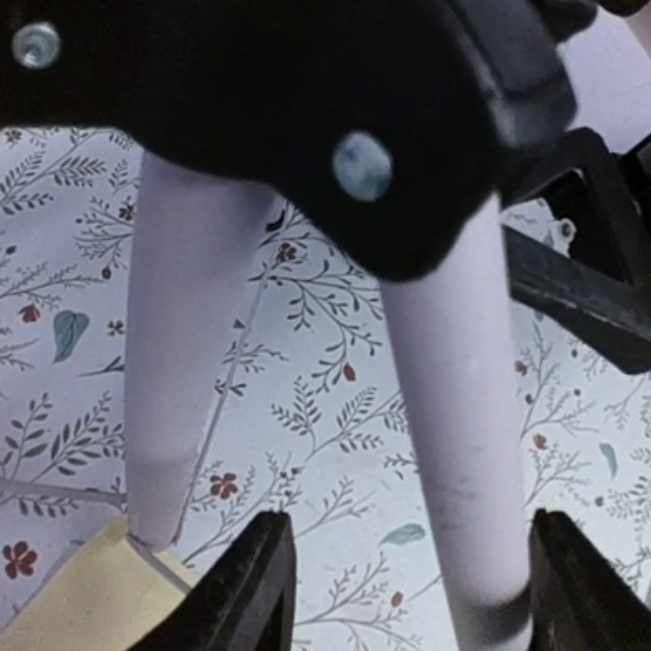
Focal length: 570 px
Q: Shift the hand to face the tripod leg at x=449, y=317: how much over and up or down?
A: 4 mm right, 58 mm up
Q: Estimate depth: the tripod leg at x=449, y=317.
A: 54 mm
